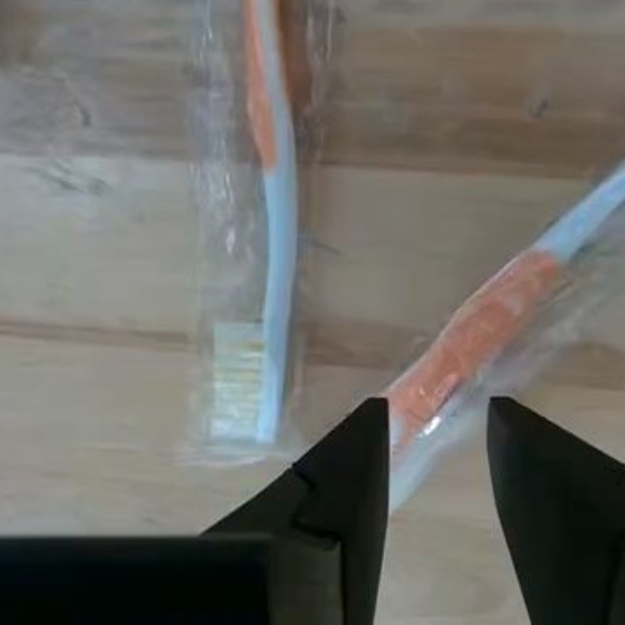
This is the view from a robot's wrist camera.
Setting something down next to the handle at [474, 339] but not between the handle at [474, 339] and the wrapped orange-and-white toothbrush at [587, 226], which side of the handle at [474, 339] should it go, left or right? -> Left.
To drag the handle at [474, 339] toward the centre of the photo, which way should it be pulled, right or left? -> Left.
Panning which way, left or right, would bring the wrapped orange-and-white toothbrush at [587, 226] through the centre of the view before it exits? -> Right.
